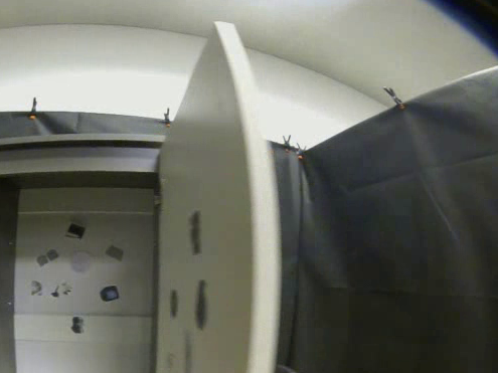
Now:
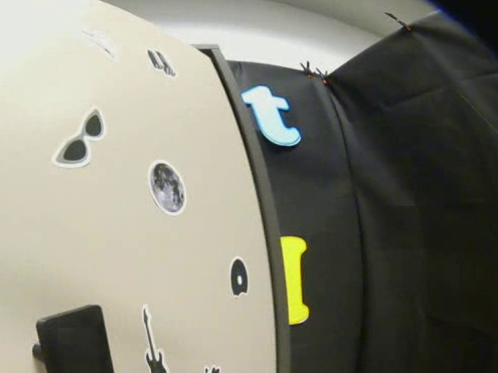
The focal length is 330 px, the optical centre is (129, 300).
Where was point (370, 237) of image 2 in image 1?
[300, 311]
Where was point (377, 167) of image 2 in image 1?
[322, 249]
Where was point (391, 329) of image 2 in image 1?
out of view
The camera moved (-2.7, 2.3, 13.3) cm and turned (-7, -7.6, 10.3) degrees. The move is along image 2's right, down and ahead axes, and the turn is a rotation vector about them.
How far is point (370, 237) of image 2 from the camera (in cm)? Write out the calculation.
In image 1: (300, 311)
Lens distortion: too large to triangulate
Estimated depth ≈ 74.3 cm
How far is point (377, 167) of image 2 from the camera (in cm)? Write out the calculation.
In image 1: (322, 249)
Lens distortion: too large to triangulate
Estimated depth ≈ 65.4 cm
